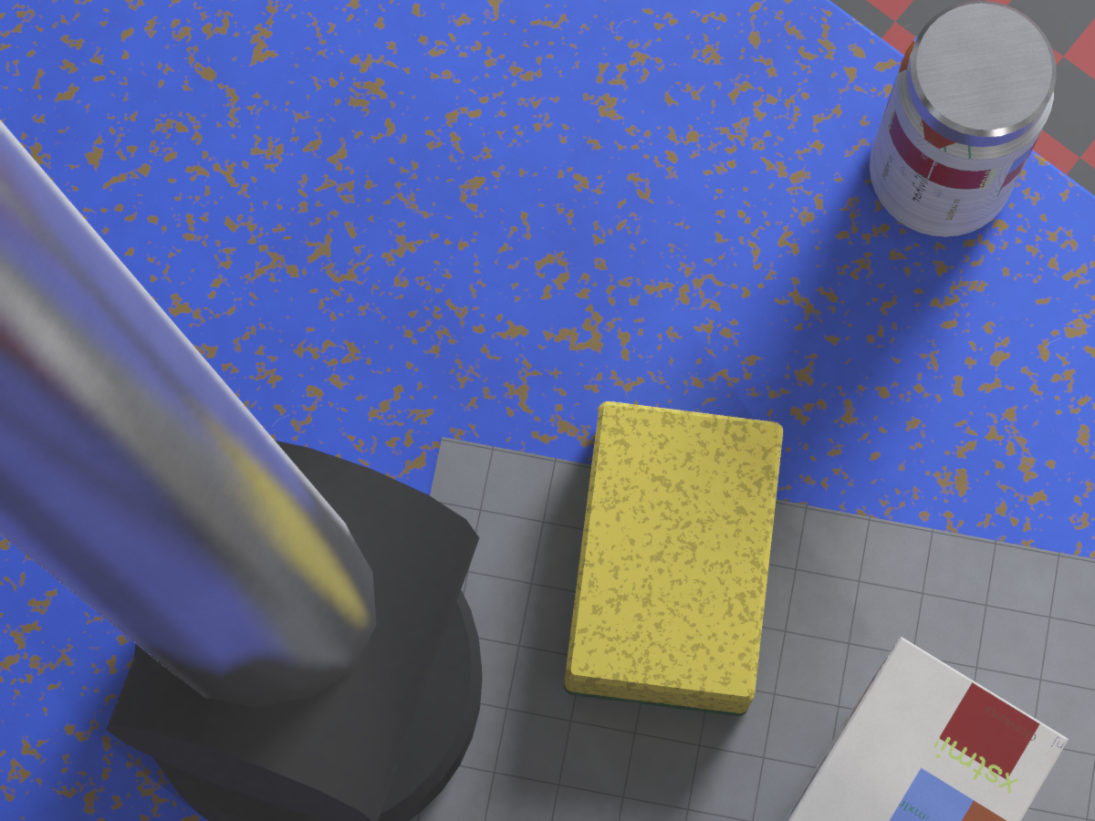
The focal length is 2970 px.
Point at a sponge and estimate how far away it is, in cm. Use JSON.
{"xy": [674, 559], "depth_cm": 116.7}
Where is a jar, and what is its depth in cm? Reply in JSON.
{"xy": [963, 118], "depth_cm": 113.0}
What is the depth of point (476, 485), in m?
1.21
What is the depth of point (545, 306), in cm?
123.1
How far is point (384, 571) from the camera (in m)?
1.05
